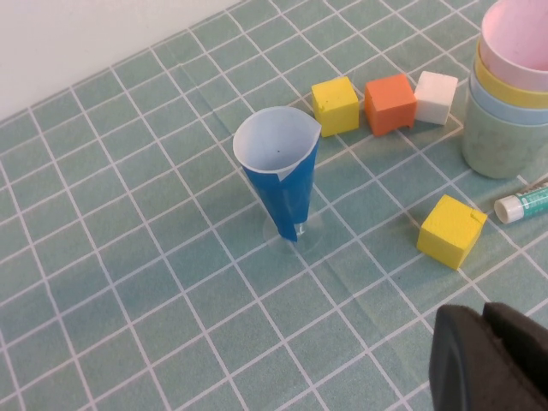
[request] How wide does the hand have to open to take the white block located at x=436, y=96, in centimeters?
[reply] 3.2
